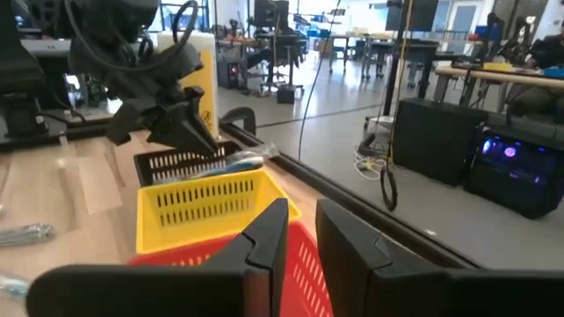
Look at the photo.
Point (303, 157) nearer to the lens than point (164, 236)?
Answer:
no
Which is closer: point (493, 64), point (300, 166)?
Answer:
point (300, 166)
How far away from the viewer does point (363, 130) sit? Round it.
Answer:
132 in
Please compute the straight-line distance between point (363, 130) and point (493, 64). Round it.
Answer:
56 in
how far away is point (152, 16) from the camera in this shot
Round it.
Answer:
13 in
